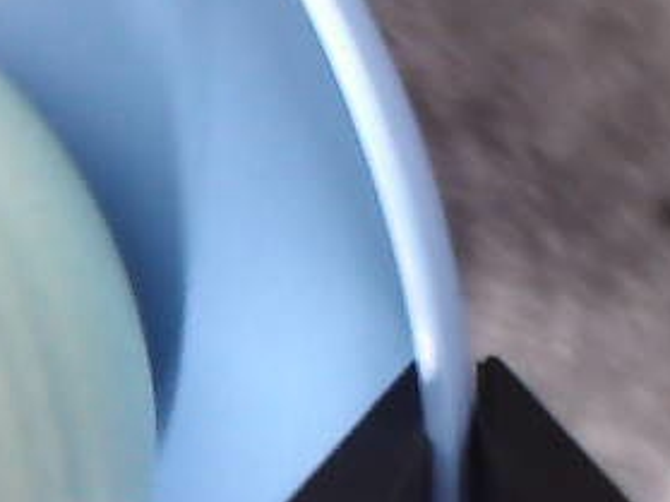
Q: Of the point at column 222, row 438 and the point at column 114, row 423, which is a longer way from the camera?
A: point at column 222, row 438
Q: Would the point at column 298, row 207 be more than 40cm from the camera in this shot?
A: No
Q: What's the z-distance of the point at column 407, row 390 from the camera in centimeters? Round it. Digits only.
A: 12
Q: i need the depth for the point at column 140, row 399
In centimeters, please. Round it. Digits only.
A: 15
